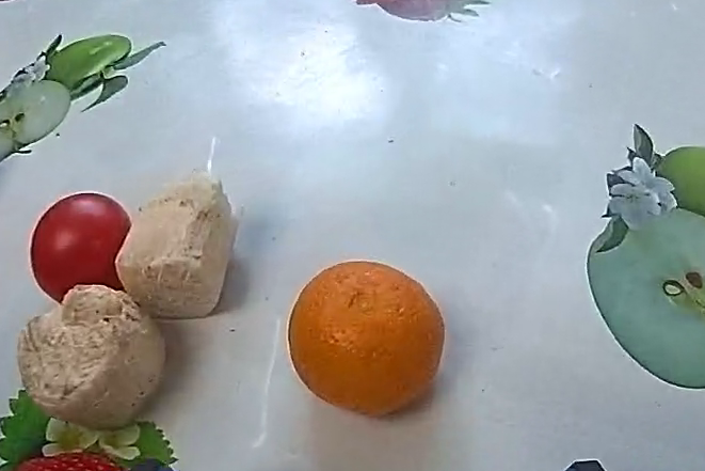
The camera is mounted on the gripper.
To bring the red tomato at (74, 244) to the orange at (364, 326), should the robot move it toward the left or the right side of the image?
right
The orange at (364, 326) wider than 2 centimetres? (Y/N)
Y
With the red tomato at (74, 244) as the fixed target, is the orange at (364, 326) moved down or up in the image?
up
